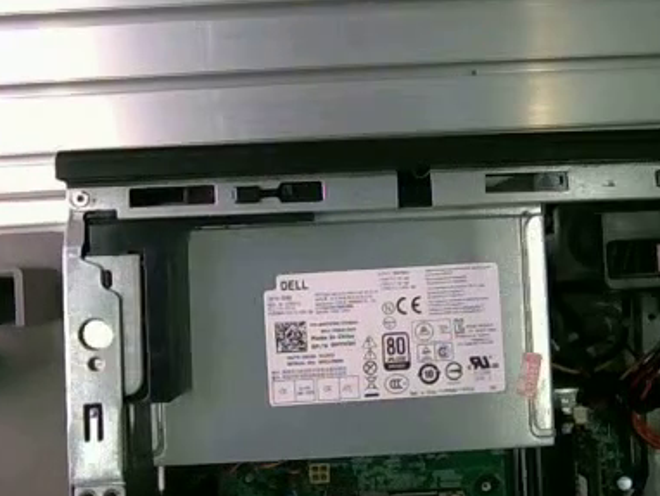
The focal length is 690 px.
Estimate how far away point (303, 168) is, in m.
0.21
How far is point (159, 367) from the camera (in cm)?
21.0
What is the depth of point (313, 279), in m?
0.22
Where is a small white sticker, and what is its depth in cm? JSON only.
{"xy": [391, 332], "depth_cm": 22.3}
